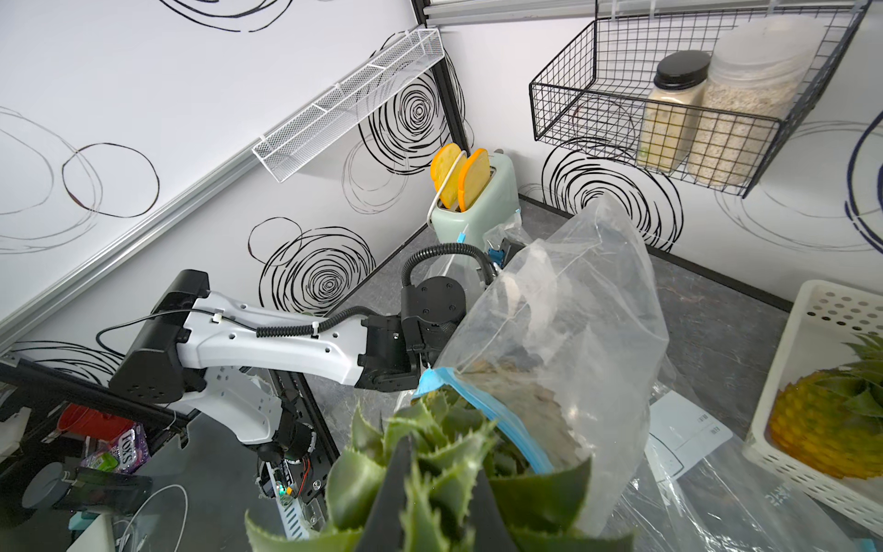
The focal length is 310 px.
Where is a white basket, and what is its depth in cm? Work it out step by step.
Position in the image: (335, 112)
Endpoints: (264, 165), (440, 37)
Size in pixels = √((440 − 264)² + (165 − 37)²) = 218 px
Real size ≈ 45.9 cm
Depth = focal length × real size ÷ size in pixels = 310 × 45.9 ÷ 218 = 65.3 cm
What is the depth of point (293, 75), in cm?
61.6
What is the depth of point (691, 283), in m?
0.568
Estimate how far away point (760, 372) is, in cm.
46.0
